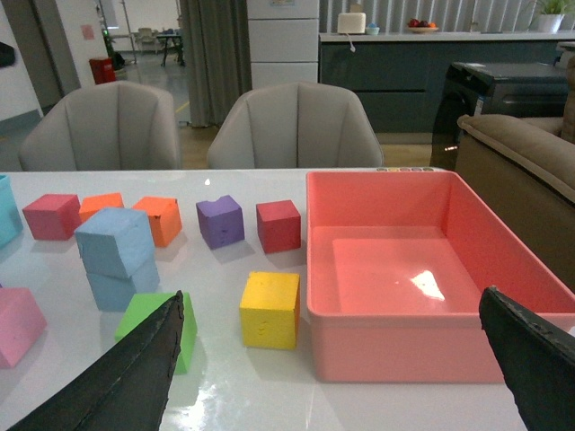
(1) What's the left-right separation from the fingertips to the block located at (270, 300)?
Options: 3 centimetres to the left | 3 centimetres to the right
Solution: 3 centimetres to the left
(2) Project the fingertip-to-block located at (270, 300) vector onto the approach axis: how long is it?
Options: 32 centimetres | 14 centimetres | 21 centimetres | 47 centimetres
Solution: 21 centimetres
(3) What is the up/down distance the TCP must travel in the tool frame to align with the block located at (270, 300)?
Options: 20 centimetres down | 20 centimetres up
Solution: 20 centimetres down
